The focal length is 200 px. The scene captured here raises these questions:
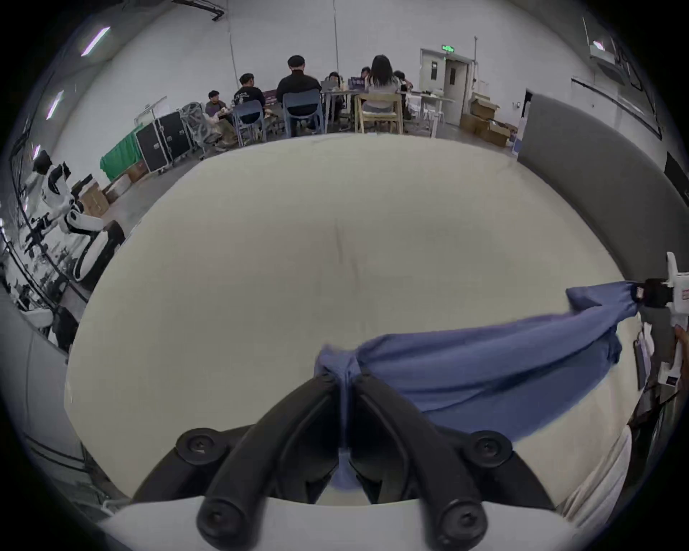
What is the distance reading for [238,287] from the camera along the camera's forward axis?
12.45 inches

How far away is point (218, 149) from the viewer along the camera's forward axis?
8.963 ft

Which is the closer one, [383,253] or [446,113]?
[383,253]

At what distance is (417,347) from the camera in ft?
0.779

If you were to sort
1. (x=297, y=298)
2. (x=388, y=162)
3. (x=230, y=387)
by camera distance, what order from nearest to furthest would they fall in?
(x=230, y=387)
(x=297, y=298)
(x=388, y=162)

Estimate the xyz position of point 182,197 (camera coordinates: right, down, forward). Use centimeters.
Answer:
(-65.5, -32.0, 61.3)

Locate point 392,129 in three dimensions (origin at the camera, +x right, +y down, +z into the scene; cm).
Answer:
(68.8, -214.6, 242.0)

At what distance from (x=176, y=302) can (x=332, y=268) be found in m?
0.306

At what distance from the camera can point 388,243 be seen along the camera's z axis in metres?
0.363

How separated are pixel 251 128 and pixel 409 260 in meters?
3.628

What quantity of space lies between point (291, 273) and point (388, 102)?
2.673 m

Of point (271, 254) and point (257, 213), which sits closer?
point (271, 254)

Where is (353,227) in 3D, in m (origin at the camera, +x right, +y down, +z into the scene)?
(0.017, -0.098, 0.397)

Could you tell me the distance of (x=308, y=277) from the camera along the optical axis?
32.2cm

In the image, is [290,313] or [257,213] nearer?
[290,313]

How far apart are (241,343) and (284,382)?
0.087 meters

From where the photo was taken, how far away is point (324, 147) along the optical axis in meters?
0.771

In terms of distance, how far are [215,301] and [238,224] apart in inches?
8.42

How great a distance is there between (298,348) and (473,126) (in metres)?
6.170

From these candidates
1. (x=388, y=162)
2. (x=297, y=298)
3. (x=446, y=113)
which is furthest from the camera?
(x=446, y=113)

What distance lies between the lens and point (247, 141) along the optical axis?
2874 mm

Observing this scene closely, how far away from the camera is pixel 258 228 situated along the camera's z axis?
41.4cm

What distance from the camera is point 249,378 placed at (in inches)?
8.77
